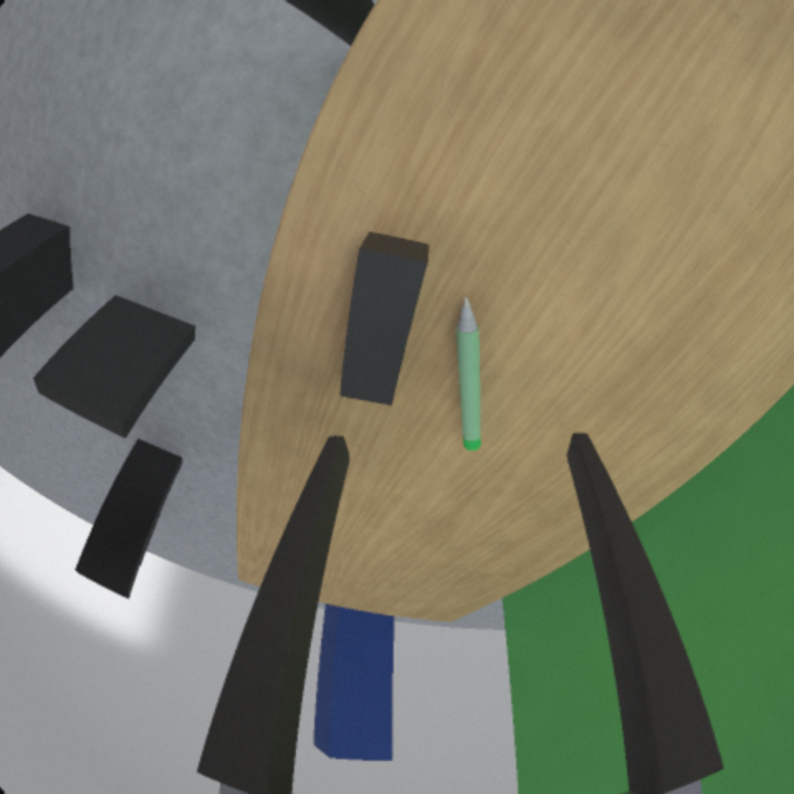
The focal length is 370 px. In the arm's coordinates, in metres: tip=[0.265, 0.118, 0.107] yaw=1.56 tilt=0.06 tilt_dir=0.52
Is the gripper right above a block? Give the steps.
Block: pixel (381, 315)
Spot straight below the gripper: (449, 282)
Offset right in the image ≈ -0.041 m
Offset up in the image ≈ -0.003 m
Image right, in the arm's axes = (cos(yaw), sin(yaw)) = (cos(1.56), sin(1.56)) = (0.011, 1.000)
Image up, in the arm's axes = (-sin(yaw), cos(yaw)) = (-1.000, 0.011)
Move = offset right · image right + offset up · image up = -0.041 · (0.011, 1.000) + (-0.003) · (-1.000, 0.011) = (0.003, -0.041) m
Target = tip + move = (0.265, 0.118) + (0.003, -0.041) = (0.268, 0.077) m
Distance to move = √(0.003² + (-0.041)²) = 0.041 m
Lined up (within 0.02 m)? 0.041 ≥ 0.02, so no
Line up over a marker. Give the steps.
Marker: pixel (468, 376)
Spot straight below the gripper: (449, 282)
Offset right in the image ≈ 0.012 m
Offset up in the image ≈ -0.066 m
Image right, in the arm's axes = (cos(yaw), sin(yaw)) = (cos(1.56), sin(1.56)) = (0.011, 1.000)
Image up, in the arm's axes = (-sin(yaw), cos(yaw)) = (-1.000, 0.011)
Move = offset right · image right + offset up · image up = 0.012 · (0.011, 1.000) + (-0.066) · (-1.000, 0.011) = (0.066, 0.011) m
Target = tip + move = (0.265, 0.118) + (0.066, 0.011) = (0.331, 0.129) m
Distance to move = √(0.066² + 0.011²) = 0.067 m
Lined up already (within 0.02 m)? 0.067 ≥ 0.02, so no
